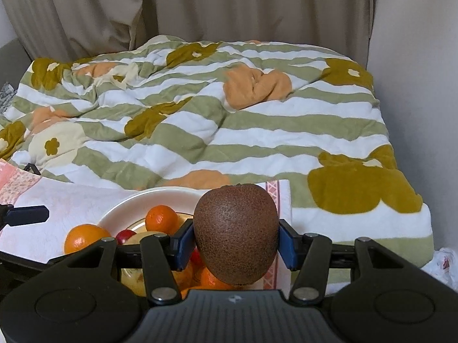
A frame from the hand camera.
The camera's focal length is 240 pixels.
Question: Quick one: is the kiwi seen at column 235, row 221 under 2.1 cm wide?
Answer: no

Question: Checking: how far is the orange seen at column 82, row 235 from my camera right now?
Answer: 19.3 cm

Question: How far would I have to move to get from the kiwi seen at column 235, row 221 to the orange seen at column 82, row 235 in a straight line?
Answer: 17.0 cm

